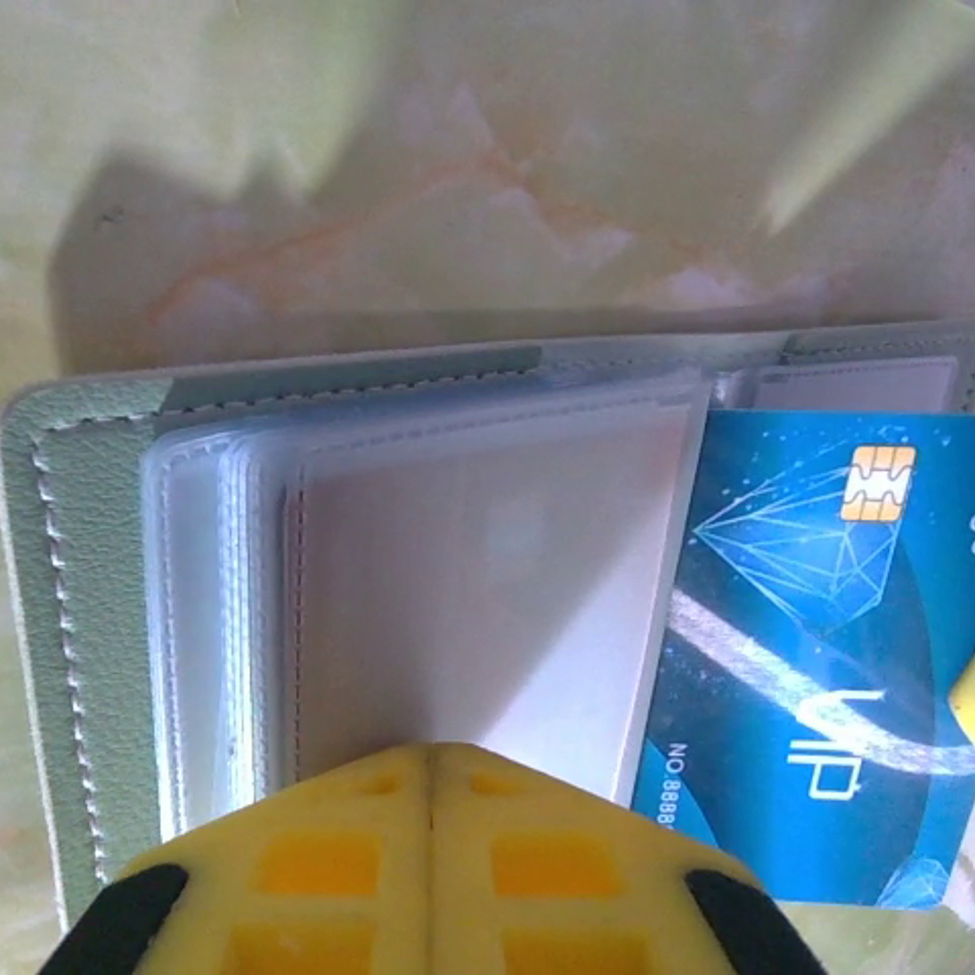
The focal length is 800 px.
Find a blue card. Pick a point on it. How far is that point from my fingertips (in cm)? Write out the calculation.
Where the fingertips would meet: pixel (431, 736), depth ≈ 9.5 cm
Blue card: pixel (862, 547), depth ≈ 11.0 cm
Ahead = object depth - fingertip depth = 11.0 - 9.5 = 1.5 cm
Right of the fingertips ≈ 6.0 cm
Down from the fingertips ≈ -2.1 cm
Straight-line distance = sqrt(ahead^2 + right^2 + down^2) = sqrt(1.5^2 + 6.0^2 + (-2.1)^2) = 6.5 cm
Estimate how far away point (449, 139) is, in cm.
8.2
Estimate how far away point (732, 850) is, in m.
0.12
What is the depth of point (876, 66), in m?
0.11
